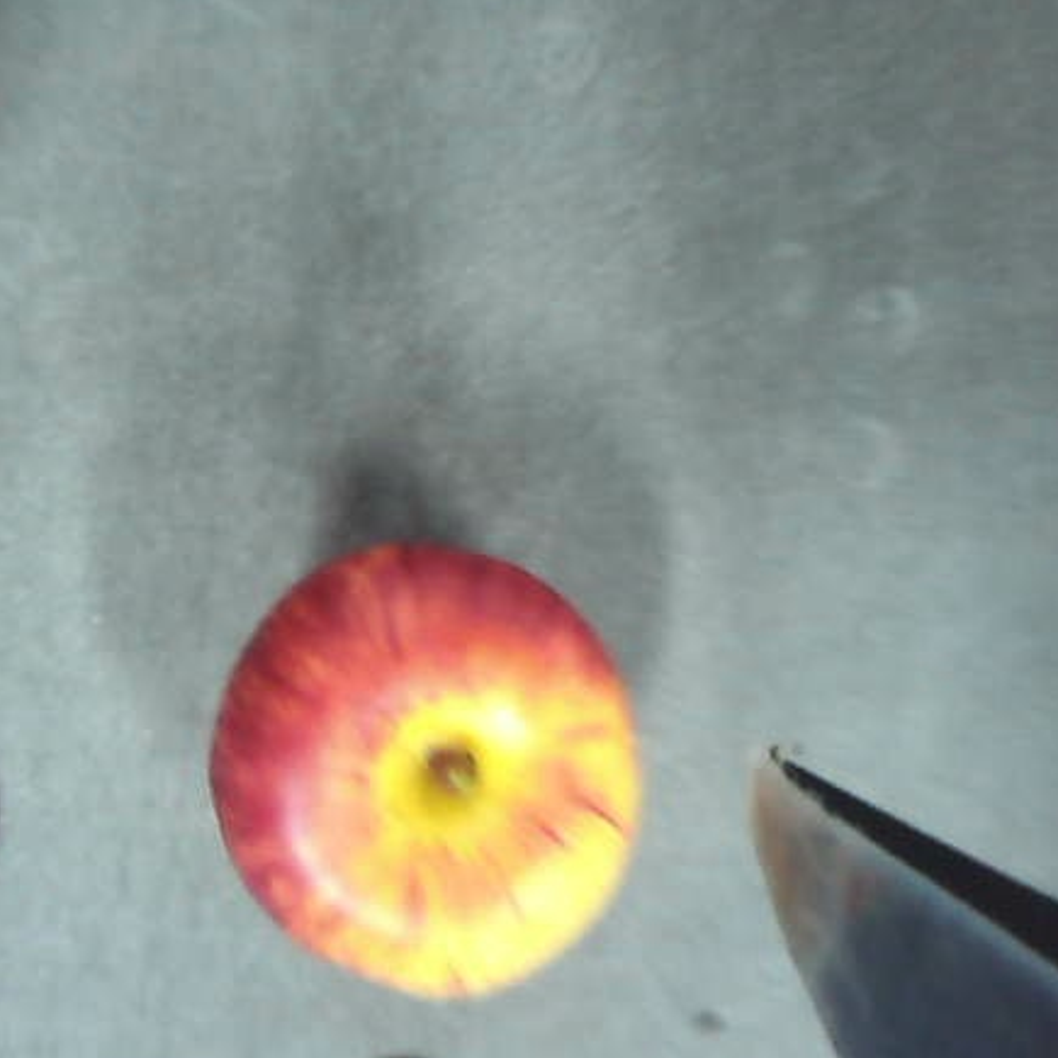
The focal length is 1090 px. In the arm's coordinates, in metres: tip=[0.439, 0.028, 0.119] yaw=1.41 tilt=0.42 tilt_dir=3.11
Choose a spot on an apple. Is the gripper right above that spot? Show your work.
Apple: at (431, 764)
Going straight down, the gripper lands at: (400, 747)
Gap right in the image ≈ 0.005 m
Gap up in the image ≈ -0.003 m
Image right, in the arm's axes = (cos(yaw), sin(yaw)) = (cos(1.41), sin(1.41)) = (0.160, 0.987)
Image up, in the arm's axes = (-sin(yaw), cos(yaw)) = (-0.987, 0.160)
Move = gap right × image right + gap up × image up = 0.005 × (0.160, 0.987) + (-0.003) × (-0.987, 0.160) = (0.004, 0.004) m
New position = tip + move = (0.439, 0.028) + (0.004, 0.004) = (0.443, 0.032) m
Length of the move = √(0.004² + 0.004²) = 0.006 m
Lined up (within 0.02 m)? 0.006 < 0.02, so yes
